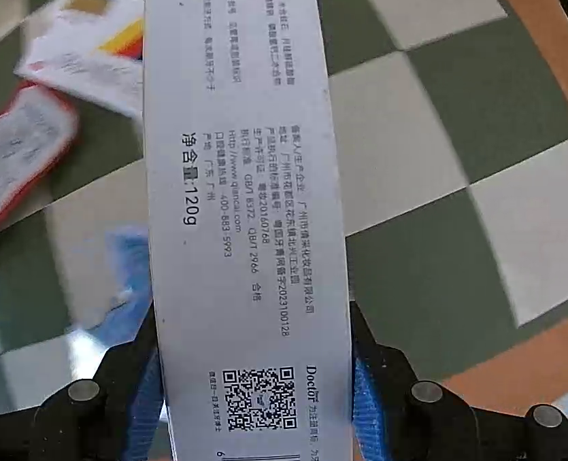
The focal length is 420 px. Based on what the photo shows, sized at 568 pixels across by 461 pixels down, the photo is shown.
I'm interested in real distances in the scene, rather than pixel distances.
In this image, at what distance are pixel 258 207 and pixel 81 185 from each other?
16.4 cm

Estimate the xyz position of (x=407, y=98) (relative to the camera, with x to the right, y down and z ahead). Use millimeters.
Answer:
(64, -67, 201)

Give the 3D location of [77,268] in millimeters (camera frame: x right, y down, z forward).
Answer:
(-118, 24, 220)

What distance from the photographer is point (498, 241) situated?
0.188m

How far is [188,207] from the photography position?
10.6cm

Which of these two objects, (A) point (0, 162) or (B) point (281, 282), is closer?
(B) point (281, 282)

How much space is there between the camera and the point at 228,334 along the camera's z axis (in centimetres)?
10.7

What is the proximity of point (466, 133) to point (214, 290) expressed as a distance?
15.5cm

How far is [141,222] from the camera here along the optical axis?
21.6 centimetres

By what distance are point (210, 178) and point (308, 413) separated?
0.070 m

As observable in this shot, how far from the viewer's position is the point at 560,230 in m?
0.182

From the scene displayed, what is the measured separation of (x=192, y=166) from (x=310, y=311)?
0.048m

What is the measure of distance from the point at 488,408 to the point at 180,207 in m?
0.179

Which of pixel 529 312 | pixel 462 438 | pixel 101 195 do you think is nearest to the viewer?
pixel 462 438

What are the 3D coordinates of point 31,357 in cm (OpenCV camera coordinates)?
(-15.7, 8.3, 22.1)

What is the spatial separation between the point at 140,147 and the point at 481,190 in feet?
0.599

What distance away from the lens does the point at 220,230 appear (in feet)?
0.348

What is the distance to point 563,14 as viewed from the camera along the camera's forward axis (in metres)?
0.189

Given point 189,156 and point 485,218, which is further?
point 485,218

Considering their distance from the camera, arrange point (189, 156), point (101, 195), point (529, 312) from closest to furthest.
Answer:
1. point (189, 156)
2. point (529, 312)
3. point (101, 195)

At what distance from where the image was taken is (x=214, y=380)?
10.8cm

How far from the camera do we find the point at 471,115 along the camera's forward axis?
0.195 metres

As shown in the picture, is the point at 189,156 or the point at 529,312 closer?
the point at 189,156
